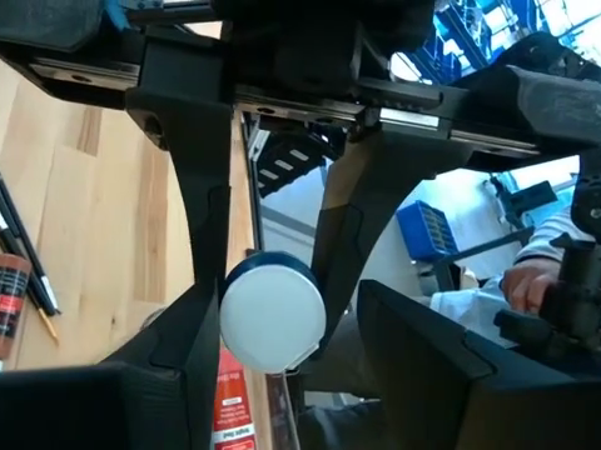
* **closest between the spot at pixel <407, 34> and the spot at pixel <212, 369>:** The spot at pixel <212, 369>.
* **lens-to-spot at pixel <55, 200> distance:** 37.0 centimeters.
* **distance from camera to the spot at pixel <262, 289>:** 10.2 centimeters.
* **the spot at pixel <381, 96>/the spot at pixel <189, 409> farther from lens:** The spot at pixel <381, 96>.
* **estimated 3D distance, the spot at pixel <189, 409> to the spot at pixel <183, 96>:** 8.3 centimeters.
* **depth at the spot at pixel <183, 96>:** 10.8 centimeters.
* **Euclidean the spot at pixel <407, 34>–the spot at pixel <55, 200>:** 36.8 centimeters.
